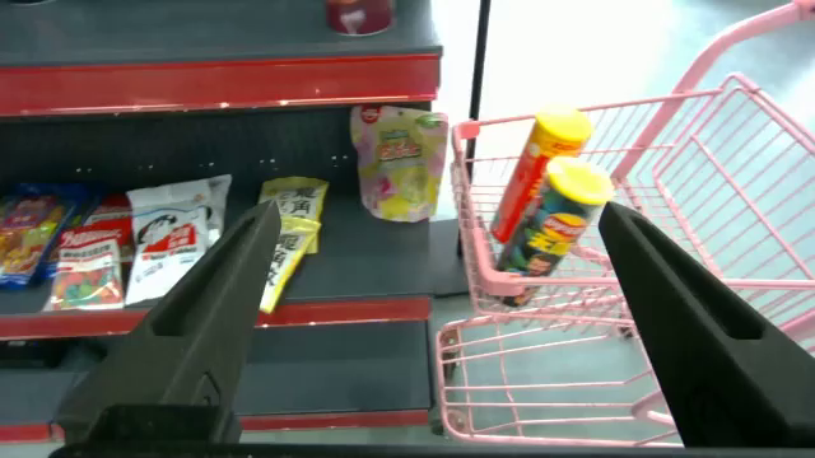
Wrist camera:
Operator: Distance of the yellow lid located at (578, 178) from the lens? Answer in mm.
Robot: 420
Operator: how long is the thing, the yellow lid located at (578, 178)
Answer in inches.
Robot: 3
